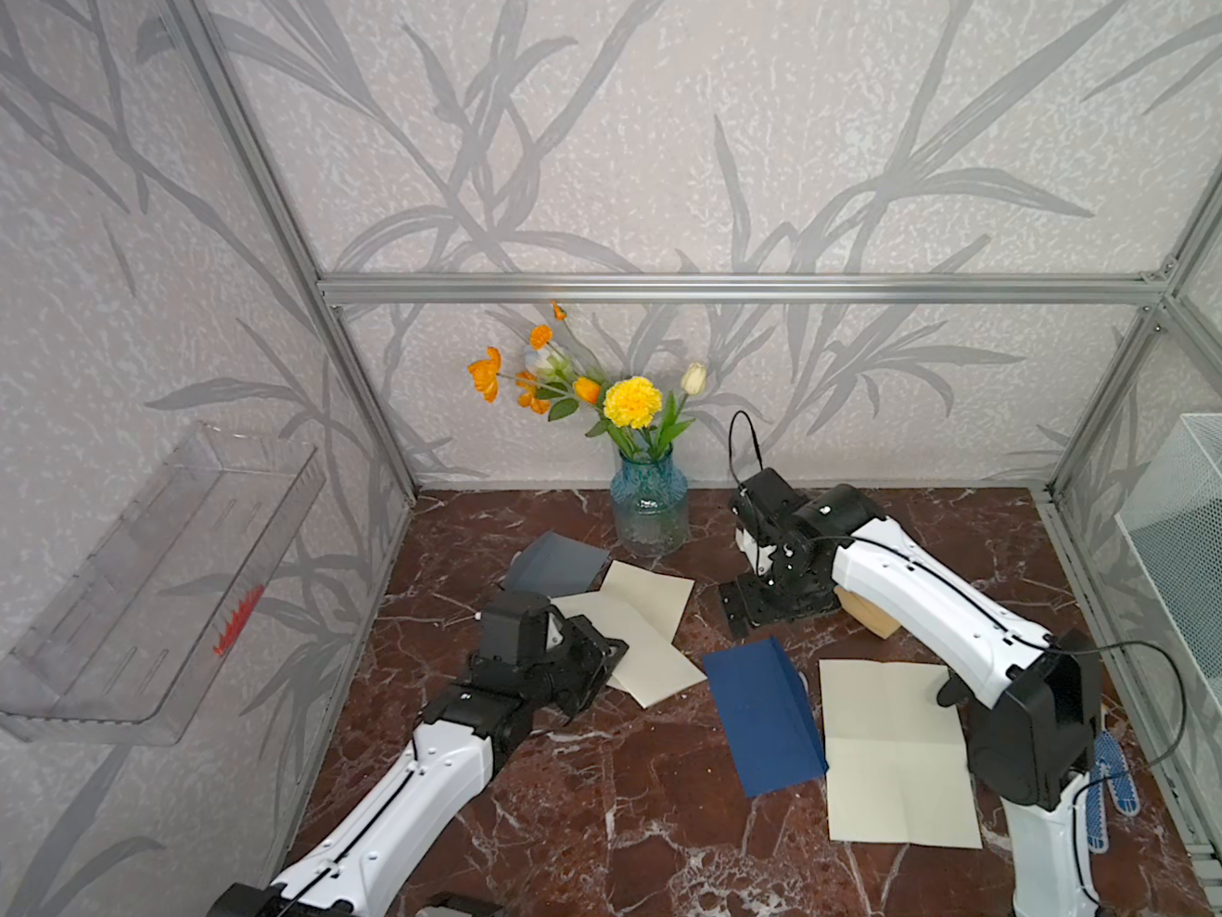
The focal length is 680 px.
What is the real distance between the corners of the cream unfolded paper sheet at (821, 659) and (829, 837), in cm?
24.9
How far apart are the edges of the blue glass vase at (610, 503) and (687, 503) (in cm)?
12.0
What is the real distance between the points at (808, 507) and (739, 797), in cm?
43.7
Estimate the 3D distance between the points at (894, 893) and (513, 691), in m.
0.515
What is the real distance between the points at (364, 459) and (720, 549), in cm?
61.3
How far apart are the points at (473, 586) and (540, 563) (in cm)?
11.2
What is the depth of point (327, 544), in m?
1.031
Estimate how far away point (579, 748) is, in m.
0.921
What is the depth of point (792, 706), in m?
0.963
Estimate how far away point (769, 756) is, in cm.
91.0
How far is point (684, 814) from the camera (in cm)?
86.4
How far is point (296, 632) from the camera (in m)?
0.953
